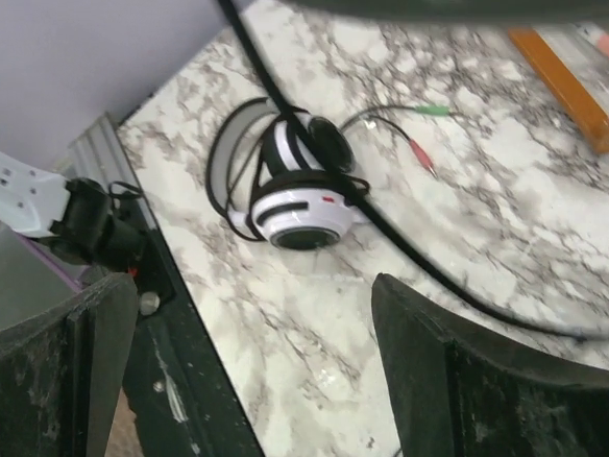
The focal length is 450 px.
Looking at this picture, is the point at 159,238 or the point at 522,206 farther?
the point at 159,238

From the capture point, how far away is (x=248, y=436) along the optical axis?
435 millimetres

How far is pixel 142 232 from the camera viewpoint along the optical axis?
58.4 centimetres

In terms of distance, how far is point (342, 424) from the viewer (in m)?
0.404

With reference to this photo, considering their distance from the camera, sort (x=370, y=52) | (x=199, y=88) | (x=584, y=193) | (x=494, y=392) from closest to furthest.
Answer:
(x=494, y=392)
(x=584, y=193)
(x=370, y=52)
(x=199, y=88)

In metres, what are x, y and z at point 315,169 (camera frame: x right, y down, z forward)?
(0.009, -0.053, 0.405)

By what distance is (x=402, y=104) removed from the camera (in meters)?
0.503

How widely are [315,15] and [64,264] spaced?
50.3 cm

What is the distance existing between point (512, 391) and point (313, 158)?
364 millimetres

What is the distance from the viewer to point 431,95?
0.492m

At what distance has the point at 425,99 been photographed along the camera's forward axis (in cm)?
49.3

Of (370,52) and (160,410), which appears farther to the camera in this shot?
(370,52)

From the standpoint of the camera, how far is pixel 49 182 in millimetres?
440

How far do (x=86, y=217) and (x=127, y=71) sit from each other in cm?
34.3

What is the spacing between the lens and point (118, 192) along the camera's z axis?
0.632 meters

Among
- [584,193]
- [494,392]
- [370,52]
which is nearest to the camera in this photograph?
[494,392]

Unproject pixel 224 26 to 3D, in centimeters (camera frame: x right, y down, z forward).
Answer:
(-13.3, -33.6, 74.1)

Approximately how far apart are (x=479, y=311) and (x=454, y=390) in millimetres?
333

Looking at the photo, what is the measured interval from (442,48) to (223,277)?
35.3cm

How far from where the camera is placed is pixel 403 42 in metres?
0.534

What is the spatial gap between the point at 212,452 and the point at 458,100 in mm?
434

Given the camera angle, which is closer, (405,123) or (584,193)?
(584,193)

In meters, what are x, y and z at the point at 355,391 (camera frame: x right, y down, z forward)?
(0.044, 0.146, 0.410)
